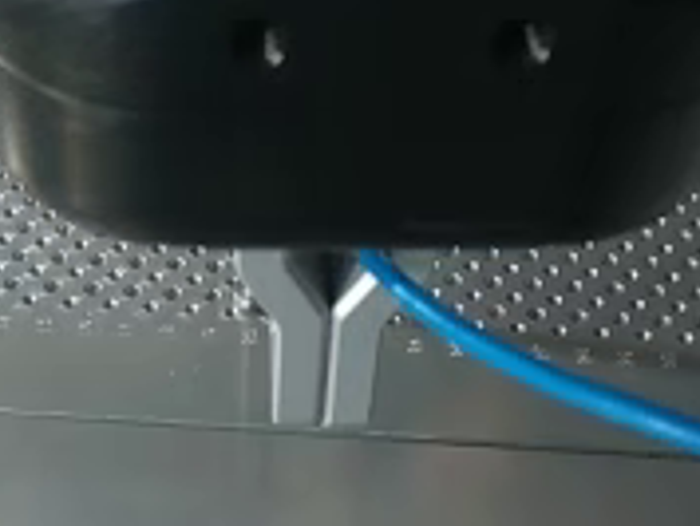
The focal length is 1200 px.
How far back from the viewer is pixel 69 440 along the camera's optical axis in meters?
0.523

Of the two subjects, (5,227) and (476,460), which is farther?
(5,227)

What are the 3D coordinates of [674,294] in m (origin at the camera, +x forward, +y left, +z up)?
(0.618, -0.160, -0.016)

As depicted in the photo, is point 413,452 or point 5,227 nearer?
point 413,452

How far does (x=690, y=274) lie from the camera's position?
0.629 m

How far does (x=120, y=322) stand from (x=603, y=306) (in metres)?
0.237

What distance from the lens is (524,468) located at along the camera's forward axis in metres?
0.536

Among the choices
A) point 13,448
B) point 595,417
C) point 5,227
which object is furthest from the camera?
point 5,227

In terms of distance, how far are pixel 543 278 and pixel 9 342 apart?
26.7 cm

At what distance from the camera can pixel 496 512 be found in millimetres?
518

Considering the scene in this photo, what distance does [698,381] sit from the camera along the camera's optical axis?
57.9cm

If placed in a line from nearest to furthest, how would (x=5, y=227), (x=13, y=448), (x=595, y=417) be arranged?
(x=13, y=448) → (x=595, y=417) → (x=5, y=227)

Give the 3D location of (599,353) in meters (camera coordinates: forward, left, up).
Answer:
(0.587, -0.118, -0.044)

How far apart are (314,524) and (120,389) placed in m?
0.112

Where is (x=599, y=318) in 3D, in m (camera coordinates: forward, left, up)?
(0.602, -0.121, -0.028)

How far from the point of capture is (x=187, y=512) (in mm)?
503

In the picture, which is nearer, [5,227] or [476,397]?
[476,397]

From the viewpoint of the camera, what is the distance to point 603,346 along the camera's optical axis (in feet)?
1.935

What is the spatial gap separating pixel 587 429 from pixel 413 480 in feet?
0.284

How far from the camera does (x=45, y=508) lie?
1.632 feet

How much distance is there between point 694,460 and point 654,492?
27 millimetres

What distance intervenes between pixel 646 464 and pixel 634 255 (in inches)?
5.19

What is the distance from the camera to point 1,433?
1.710 ft
